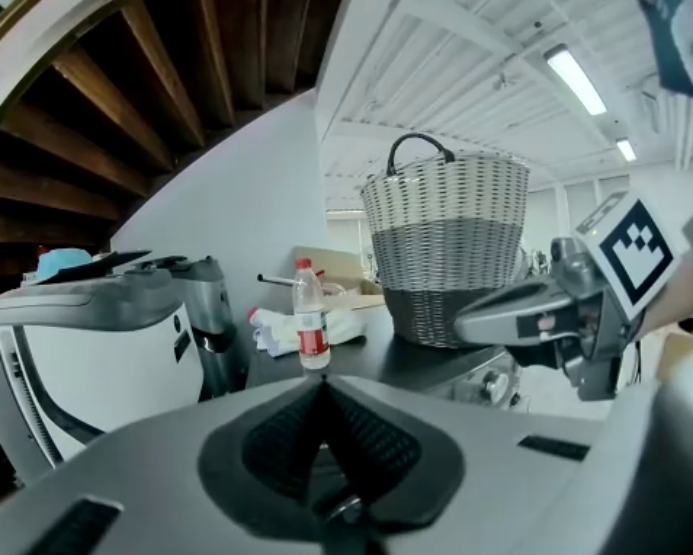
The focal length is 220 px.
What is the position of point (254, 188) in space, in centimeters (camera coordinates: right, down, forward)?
(-68.1, -67.7, 147.7)

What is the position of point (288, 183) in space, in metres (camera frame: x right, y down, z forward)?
(-0.443, -0.733, 1.571)

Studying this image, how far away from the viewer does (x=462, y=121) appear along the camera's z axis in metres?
2.294

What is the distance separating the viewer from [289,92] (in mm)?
1384

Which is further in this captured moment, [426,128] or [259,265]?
[426,128]

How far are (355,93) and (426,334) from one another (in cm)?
231.3

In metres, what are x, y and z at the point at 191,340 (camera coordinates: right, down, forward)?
(-0.505, 0.217, 0.603)

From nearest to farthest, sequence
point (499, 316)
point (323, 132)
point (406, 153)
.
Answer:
point (499, 316), point (323, 132), point (406, 153)

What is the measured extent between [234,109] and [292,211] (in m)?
0.947

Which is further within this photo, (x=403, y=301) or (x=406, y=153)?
(x=406, y=153)

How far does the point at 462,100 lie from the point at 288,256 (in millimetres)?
2472

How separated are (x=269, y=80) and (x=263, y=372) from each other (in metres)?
1.878

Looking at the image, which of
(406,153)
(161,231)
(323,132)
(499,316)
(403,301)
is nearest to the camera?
(499,316)

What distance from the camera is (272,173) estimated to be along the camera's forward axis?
151.0 cm

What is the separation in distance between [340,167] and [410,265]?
142.08 inches

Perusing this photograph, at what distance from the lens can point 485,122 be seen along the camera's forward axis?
2.275 m

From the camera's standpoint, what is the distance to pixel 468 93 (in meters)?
1.720

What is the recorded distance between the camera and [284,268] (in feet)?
5.442

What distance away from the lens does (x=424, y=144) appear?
273.7 centimetres

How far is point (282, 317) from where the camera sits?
615mm

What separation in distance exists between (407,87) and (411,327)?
2.315m

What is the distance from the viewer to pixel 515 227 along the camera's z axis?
0.431 m

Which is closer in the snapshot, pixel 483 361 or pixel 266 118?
pixel 483 361
